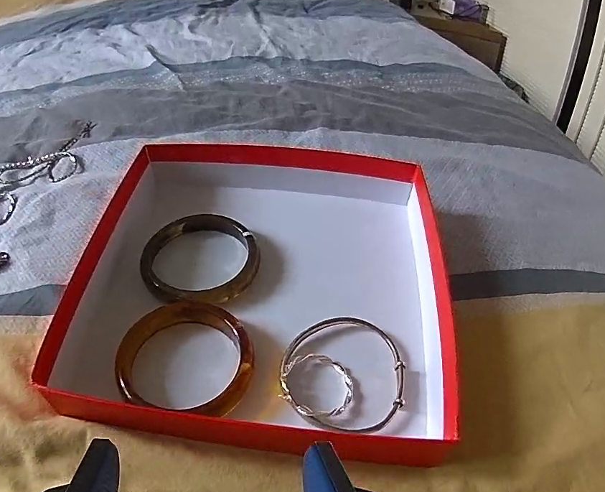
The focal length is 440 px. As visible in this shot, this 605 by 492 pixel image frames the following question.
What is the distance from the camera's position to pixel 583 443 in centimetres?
20.4

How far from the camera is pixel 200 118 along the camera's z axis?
0.43m

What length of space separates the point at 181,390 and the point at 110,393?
38 mm

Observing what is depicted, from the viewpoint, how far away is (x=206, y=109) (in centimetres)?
44.2

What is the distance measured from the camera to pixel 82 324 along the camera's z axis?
225mm

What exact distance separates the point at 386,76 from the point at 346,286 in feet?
1.36

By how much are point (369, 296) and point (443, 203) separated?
0.12m

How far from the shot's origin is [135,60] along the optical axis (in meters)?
0.60

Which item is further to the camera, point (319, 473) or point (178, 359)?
point (178, 359)

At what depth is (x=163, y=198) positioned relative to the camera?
325 mm

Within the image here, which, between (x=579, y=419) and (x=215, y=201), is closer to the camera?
(x=579, y=419)

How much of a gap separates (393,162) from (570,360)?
7.12 inches

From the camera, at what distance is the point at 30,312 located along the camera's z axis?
241 millimetres

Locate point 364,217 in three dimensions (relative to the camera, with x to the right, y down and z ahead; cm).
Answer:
(4.6, -2.2, 32.5)

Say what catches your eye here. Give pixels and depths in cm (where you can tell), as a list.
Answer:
- red box (86,285): 23.2 cm
- amber bangle (185,368)
- thin silver bangle (372,342)
- dark bangle (201,266)
- twisted silver bracelet (320,386)
- nightstand (458,27): 147.2 cm

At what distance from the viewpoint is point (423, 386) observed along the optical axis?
23.1cm

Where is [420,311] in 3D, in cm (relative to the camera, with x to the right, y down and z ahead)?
(7.5, 3.8, 26.8)
